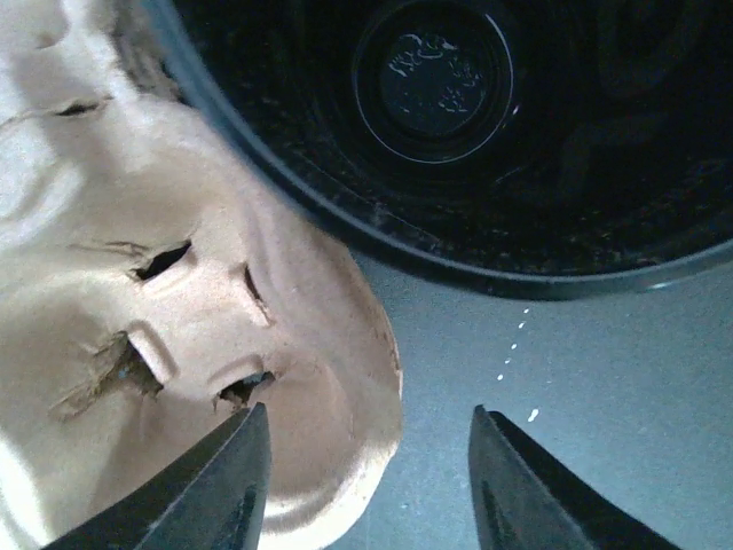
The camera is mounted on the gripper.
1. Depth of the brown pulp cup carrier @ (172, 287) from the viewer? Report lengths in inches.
~5.1 inches
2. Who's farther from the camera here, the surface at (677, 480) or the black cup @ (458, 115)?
The surface at (677, 480)
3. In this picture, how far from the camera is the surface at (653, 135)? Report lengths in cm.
~7.6 centimeters
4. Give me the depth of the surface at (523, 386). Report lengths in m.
~0.168 meters
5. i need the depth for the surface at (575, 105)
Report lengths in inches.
~4.1 inches
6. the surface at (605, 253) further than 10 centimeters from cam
No
